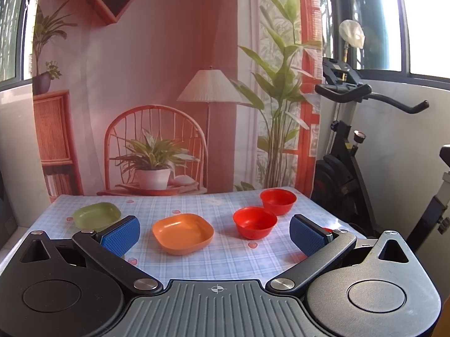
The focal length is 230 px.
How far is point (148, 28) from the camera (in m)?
0.741
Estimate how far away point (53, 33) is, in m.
0.671
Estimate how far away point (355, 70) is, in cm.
122.6
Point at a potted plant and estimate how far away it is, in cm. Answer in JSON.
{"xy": [151, 158], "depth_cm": 90.6}
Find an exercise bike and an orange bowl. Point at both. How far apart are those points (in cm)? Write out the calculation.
Exercise bike: pixel (339, 189), depth ≈ 93.3 cm
Orange bowl: pixel (181, 234), depth ≈ 61.2 cm
Offset in the image plane ≈ 65.8 cm
Depth offset = 93.3 − 61.2 = 32.1 cm
Straight-line distance = √(offset in the image plane² + depth offset²) = √(65.8² + 32.1²) = 73.2 cm
